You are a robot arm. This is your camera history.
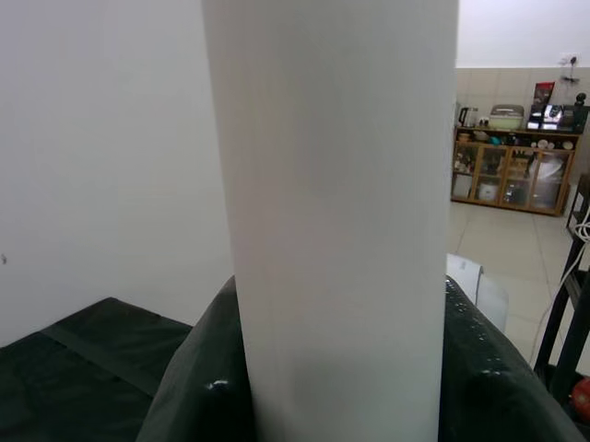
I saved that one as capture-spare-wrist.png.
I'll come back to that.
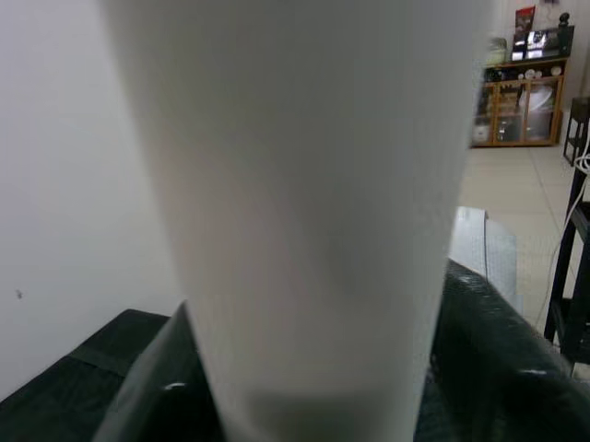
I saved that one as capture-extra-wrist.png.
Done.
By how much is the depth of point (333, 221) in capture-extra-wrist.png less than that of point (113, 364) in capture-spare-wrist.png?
0.396 m
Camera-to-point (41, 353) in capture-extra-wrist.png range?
0.490 m
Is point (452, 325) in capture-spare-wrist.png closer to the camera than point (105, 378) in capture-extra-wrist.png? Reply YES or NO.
YES
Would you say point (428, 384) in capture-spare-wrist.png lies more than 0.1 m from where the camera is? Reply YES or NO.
NO
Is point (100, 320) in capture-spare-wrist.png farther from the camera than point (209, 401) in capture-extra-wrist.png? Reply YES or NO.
YES
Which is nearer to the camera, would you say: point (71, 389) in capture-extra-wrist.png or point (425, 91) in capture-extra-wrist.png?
Point (425, 91) in capture-extra-wrist.png
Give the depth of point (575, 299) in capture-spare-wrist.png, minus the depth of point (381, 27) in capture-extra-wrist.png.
0.807 m
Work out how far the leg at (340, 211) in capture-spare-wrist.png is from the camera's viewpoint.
0.056 m
